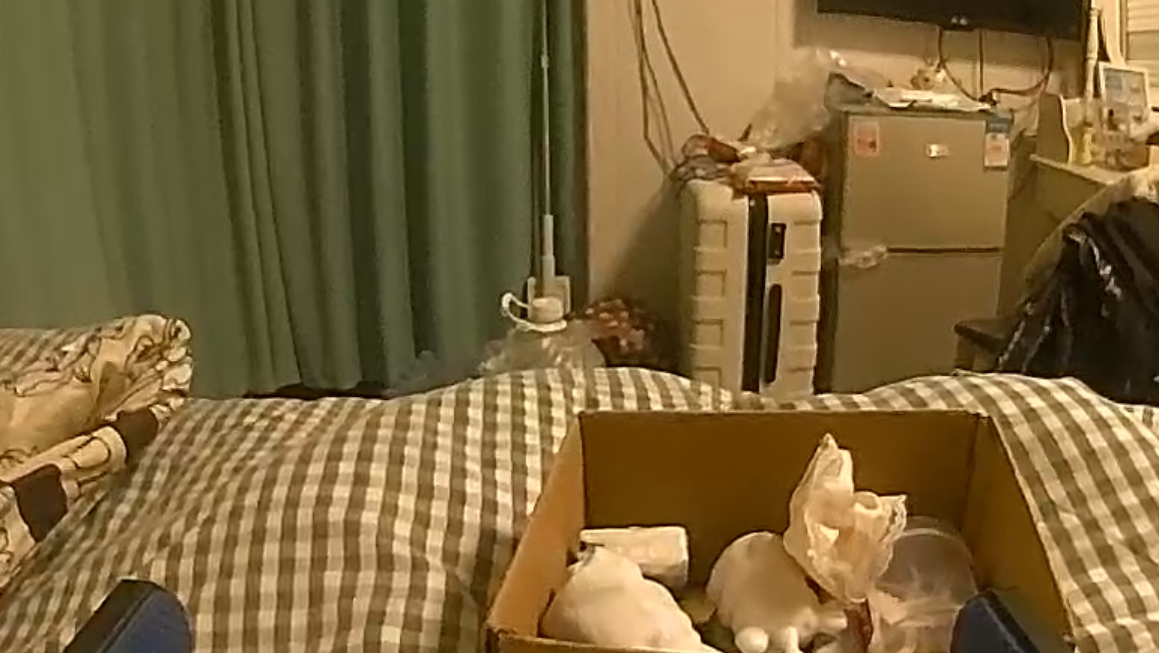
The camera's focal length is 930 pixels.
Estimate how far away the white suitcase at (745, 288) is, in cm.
192.1
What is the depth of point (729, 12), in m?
2.099
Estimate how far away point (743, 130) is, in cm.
217.3
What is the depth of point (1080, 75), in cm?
205.7
